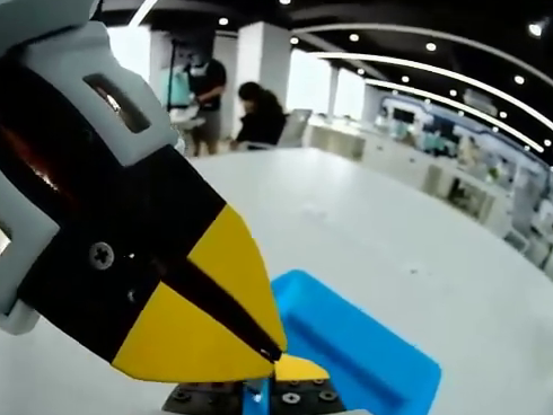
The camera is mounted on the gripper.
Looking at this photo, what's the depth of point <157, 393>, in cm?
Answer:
Somewhere near 13.1 cm.
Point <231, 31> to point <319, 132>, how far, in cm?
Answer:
About 229.6 cm, straight-line.
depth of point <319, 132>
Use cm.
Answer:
Looks like 289.9 cm.
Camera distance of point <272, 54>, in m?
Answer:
Looks like 2.968 m.
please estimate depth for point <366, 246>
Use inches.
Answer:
Roughly 15.0 in from the viewpoint.
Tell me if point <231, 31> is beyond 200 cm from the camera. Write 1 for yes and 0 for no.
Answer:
1
